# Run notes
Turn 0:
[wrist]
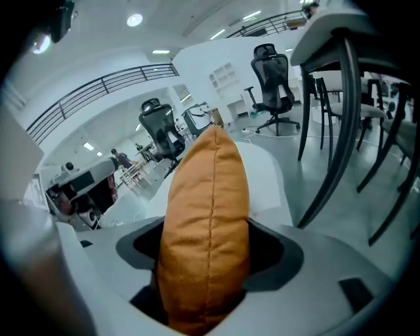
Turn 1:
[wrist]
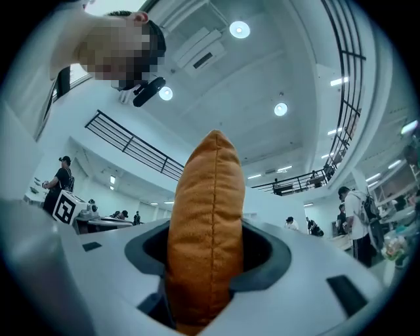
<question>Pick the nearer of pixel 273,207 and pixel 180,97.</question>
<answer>Pixel 273,207.</answer>
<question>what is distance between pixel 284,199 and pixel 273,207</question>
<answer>Approximately 0.53 metres.</answer>
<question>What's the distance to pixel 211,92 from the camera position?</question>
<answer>Approximately 3.61 metres.</answer>
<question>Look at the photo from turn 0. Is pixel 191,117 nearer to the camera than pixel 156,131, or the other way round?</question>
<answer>Pixel 156,131.</answer>
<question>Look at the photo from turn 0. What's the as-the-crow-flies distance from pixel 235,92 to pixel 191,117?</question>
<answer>Approximately 1.76 metres.</answer>
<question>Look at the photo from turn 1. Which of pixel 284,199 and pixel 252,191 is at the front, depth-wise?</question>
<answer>Pixel 284,199.</answer>
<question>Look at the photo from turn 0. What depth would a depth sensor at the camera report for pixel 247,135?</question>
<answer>Approximately 1.62 metres.</answer>
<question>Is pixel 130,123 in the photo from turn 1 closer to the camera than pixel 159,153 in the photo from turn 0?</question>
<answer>No.</answer>
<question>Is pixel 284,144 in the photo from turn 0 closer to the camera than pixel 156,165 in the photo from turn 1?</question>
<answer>Yes.</answer>
